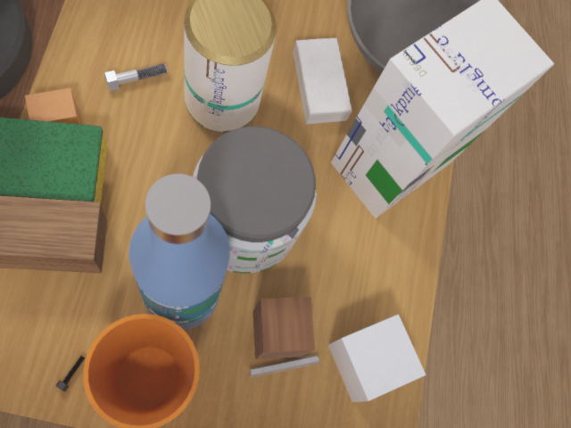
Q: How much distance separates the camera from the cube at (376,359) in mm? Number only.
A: 478
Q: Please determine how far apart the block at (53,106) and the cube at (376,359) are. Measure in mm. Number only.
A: 323
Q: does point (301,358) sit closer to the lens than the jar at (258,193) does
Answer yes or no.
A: No.
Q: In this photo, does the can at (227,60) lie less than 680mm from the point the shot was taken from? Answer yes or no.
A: Yes.
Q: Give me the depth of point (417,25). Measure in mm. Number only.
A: 624
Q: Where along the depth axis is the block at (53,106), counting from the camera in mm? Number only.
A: 522
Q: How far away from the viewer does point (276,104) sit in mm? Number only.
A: 582
